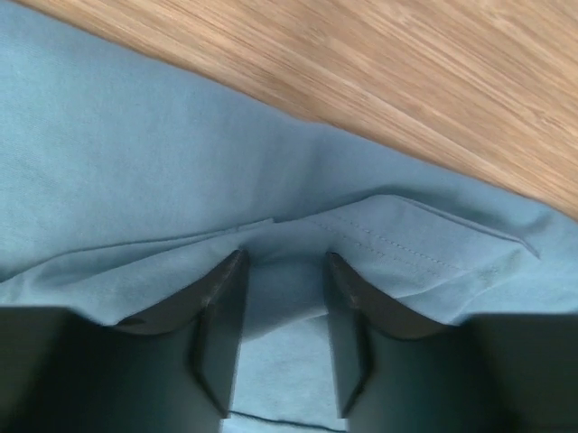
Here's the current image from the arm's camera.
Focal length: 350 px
Prompt: What's the straight distance from the shirt at (163, 153) over to pixel (196, 351)?
Response: It comes to 9.7 centimetres.

Prompt: What is the depth value of pixel (12, 240)?
Response: It's roughly 15.1 centimetres from the lens.

Prompt: From where this photo was taken, how far away is the shirt at (163, 153)?
Response: Its depth is about 14.5 centimetres.

Prompt: Which one's further back, pixel (196, 351) or the stitched hem at (424, 244)?
Response: Farther: the stitched hem at (424, 244)

